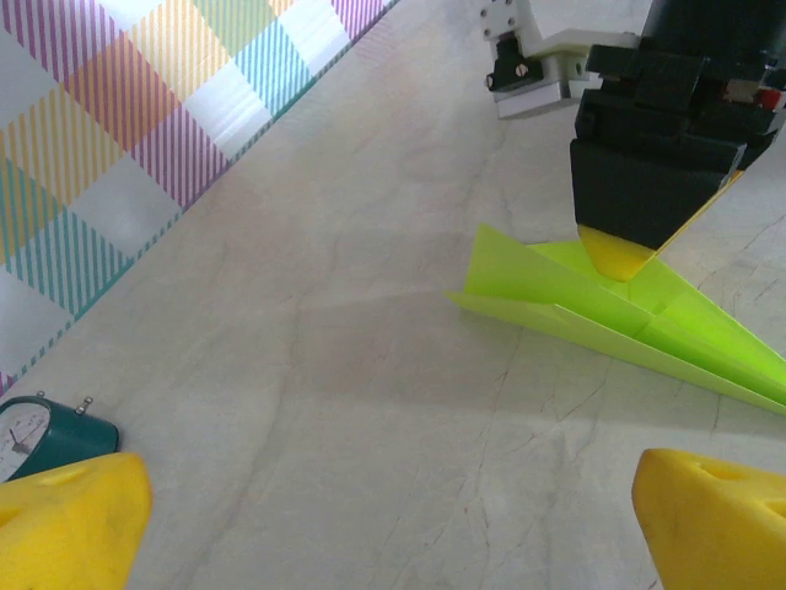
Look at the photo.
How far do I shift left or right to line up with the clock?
8.9 inches left.
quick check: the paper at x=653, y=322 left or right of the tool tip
Right.
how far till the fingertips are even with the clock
7.0 inches.
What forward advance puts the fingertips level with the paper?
5.4 inches.
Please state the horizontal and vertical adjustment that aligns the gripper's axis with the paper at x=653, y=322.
5.2 inches right, then 1.7 inches down.
